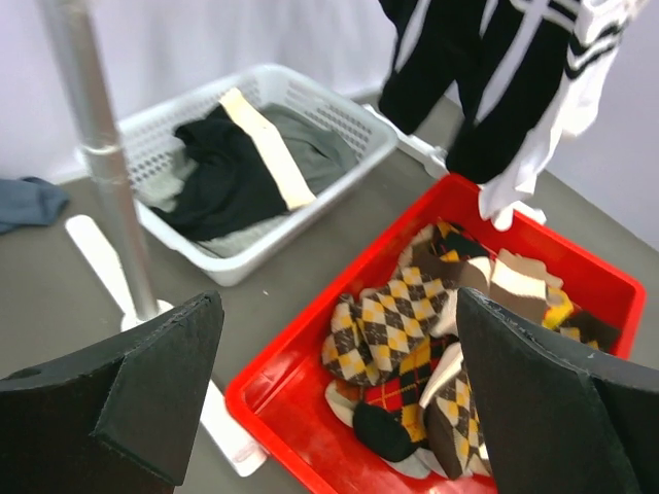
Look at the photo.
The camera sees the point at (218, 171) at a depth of 508 mm.
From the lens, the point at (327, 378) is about 436 mm away.
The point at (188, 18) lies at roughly 549 mm from the camera.
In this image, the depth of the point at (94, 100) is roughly 227 mm.
